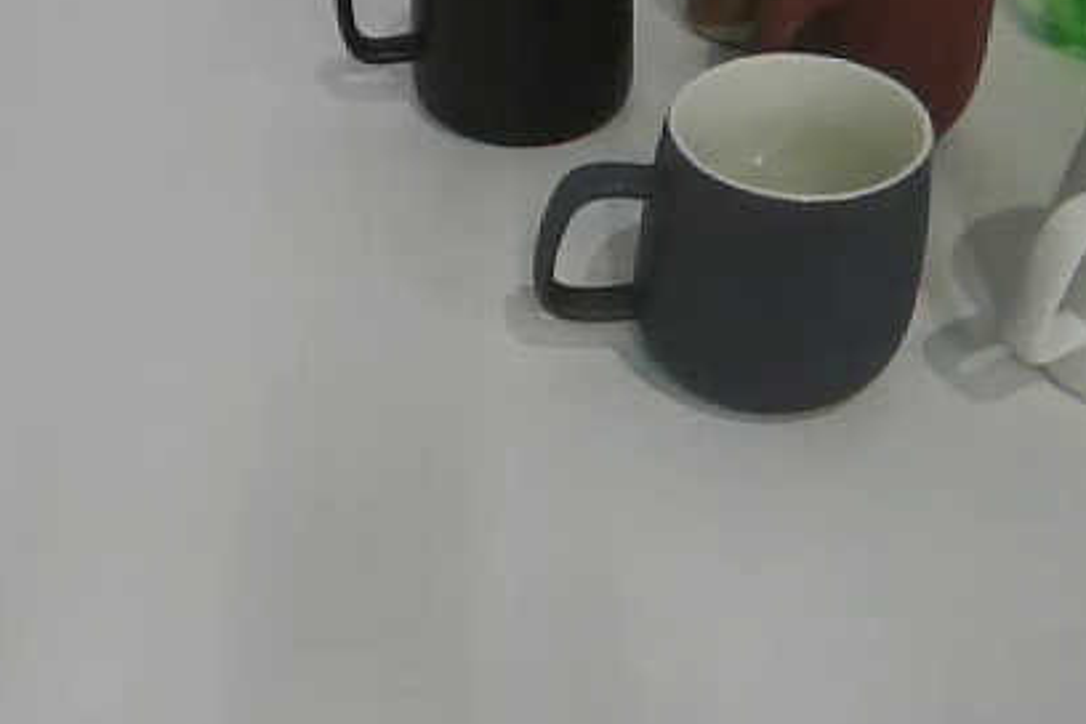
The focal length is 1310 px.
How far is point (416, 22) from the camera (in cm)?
51.4
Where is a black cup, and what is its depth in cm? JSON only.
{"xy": [515, 49], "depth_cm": 49.4}
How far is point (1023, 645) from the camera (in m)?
0.356
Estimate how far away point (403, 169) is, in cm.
51.1
